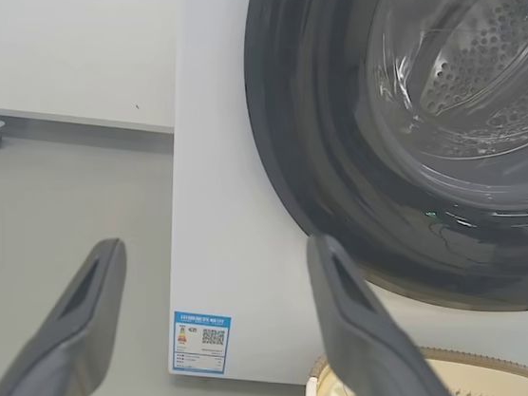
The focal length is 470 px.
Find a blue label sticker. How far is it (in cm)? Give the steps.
Location: (200, 330)
Edges: (174, 341), (226, 346)
Size in pixels = sqrt((226 - 174)^2 + (346 - 341)^2) = 52 px
Real size: about 5.5 cm
Depth = focal length * real size / size in pixels = 470 * 5.5 / 52 = 49.7 cm
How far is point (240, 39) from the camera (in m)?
0.315
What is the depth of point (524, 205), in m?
0.373
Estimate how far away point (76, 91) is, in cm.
91.6
